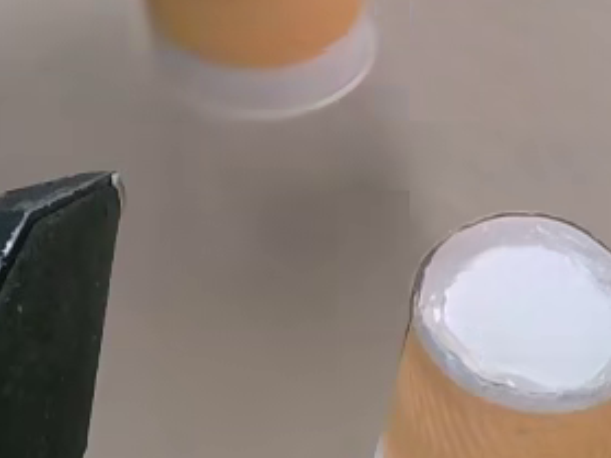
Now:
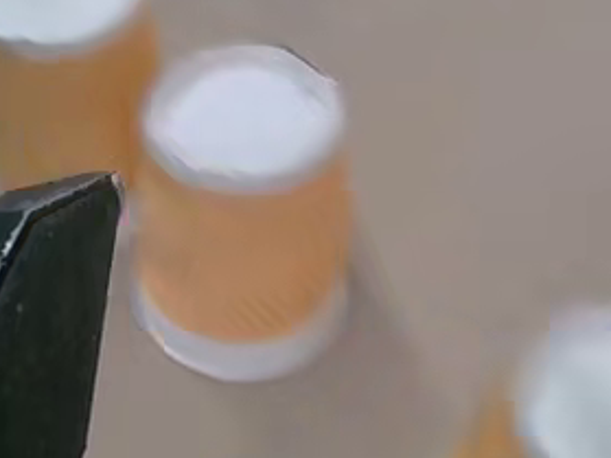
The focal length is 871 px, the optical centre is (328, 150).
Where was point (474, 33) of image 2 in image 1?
out of view
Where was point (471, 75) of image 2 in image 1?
out of view
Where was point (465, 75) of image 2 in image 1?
out of view
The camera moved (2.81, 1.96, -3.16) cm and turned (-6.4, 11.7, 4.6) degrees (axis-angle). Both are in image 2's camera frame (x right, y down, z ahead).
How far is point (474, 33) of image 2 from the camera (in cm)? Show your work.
Match in image 1: out of view, so can't triangulate
Estimated depth ≈ 37.1 cm
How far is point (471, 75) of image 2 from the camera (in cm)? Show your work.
Match in image 1: out of view, so can't triangulate
Estimated depth ≈ 35.3 cm
